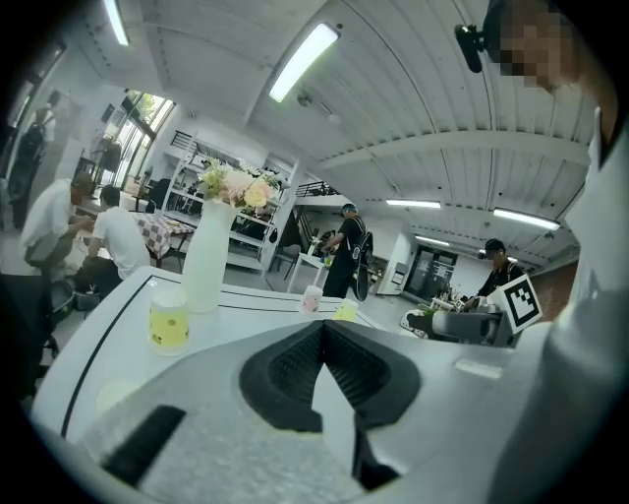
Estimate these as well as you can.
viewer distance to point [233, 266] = 2.63 m
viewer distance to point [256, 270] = 2.96 m
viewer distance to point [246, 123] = 2.22 m
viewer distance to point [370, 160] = 2.63 m
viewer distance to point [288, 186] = 2.80 m
